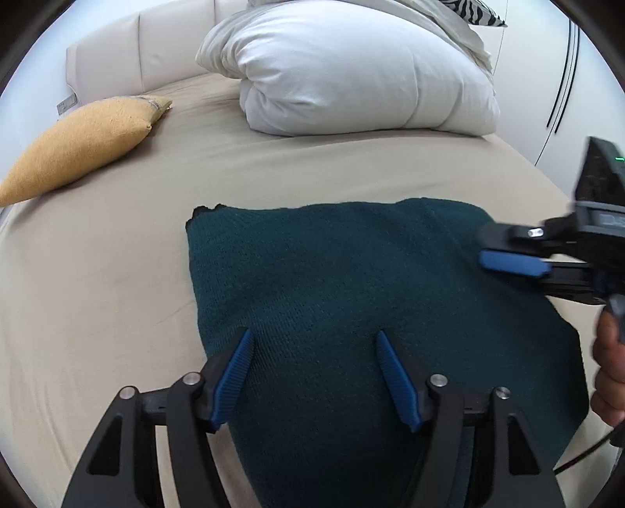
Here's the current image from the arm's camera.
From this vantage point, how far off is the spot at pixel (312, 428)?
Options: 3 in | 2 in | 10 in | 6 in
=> 3 in
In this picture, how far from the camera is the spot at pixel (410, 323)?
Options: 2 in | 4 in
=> 4 in
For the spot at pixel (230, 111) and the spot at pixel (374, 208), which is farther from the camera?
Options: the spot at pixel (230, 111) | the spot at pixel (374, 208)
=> the spot at pixel (230, 111)
